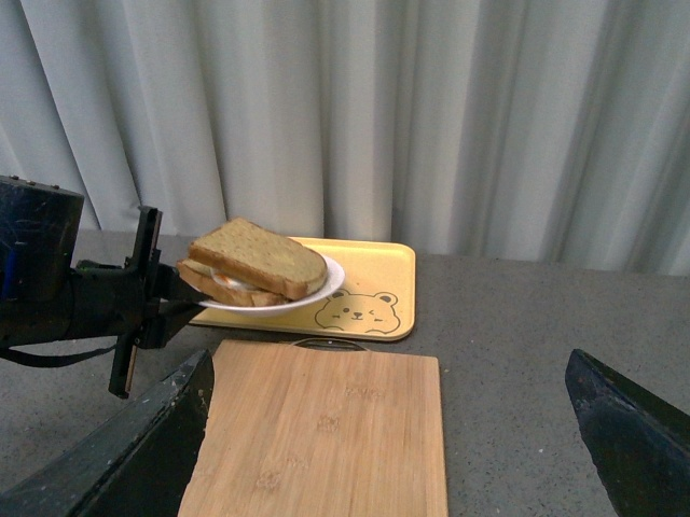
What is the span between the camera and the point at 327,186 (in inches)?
27.36

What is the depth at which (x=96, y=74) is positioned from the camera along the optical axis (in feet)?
2.004

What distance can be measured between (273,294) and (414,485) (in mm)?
228

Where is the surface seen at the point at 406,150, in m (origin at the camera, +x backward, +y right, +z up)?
(-0.661, 0.095, 0.175)

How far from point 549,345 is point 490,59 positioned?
377mm

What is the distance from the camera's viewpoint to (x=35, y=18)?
0.556 m

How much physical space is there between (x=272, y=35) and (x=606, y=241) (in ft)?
1.870

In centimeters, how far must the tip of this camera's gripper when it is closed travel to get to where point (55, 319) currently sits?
27.7

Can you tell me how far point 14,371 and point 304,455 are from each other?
0.350 meters

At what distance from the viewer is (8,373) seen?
466 millimetres

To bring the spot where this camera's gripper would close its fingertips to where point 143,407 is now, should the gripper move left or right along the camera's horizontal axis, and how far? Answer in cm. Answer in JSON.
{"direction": "left", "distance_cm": 4.4}

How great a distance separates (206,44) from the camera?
595 millimetres

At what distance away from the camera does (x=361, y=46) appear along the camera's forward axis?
556 millimetres

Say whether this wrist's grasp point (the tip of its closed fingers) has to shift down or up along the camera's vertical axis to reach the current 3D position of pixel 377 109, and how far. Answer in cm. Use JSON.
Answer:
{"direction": "up", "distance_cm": 23.8}

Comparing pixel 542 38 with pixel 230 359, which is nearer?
pixel 230 359

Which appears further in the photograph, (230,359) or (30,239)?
(230,359)

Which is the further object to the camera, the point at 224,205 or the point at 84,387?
the point at 224,205

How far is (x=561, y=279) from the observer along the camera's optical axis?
0.635 metres

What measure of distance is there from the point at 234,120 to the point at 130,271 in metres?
0.365

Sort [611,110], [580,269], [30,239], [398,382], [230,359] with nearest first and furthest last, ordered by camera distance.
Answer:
[30,239], [398,382], [230,359], [611,110], [580,269]

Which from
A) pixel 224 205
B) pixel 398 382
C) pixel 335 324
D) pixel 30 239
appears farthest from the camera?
pixel 224 205

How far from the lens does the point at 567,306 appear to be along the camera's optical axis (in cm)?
57.2

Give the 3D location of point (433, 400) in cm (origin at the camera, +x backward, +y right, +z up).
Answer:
(-41.0, 8.5, -13.1)

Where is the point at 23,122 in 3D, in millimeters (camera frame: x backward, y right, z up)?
(-654, -496, 218)

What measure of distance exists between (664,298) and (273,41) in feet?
2.077

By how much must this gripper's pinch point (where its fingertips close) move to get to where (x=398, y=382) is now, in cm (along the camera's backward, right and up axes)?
(-33.2, 4.5, -9.8)

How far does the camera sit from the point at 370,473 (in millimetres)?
346
